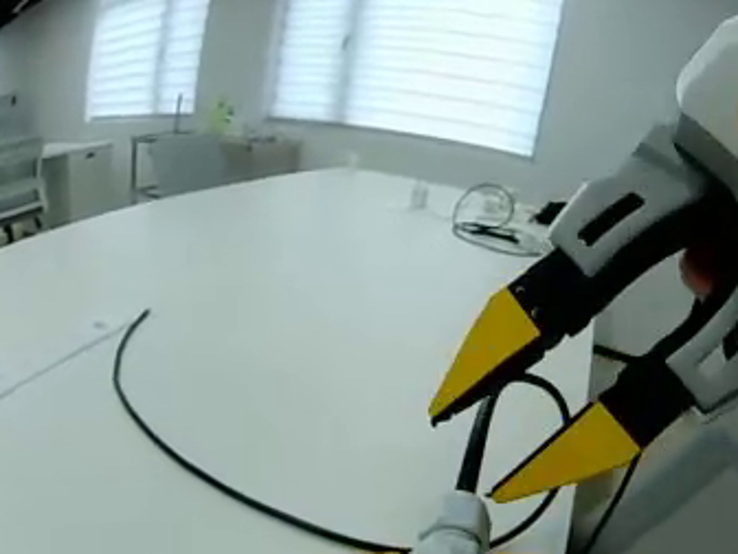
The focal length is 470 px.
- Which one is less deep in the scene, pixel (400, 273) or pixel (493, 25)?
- Should be pixel (400, 273).
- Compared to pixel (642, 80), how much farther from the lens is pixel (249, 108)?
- Something like 1.24 m.
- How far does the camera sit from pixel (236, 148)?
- Pixel (236, 148) sits about 2.79 m away.
